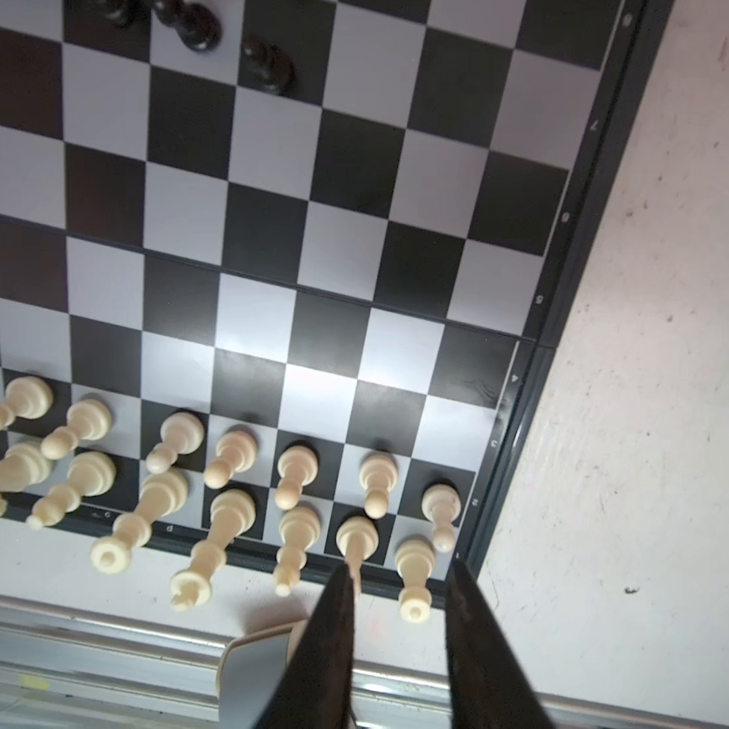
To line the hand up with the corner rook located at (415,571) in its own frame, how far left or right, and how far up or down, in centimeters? 1.0 centimeters right and 7.5 centimeters down.
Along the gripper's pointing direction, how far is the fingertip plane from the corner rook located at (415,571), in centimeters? About 5.9 centimeters.
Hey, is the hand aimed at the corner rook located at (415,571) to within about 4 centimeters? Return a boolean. False
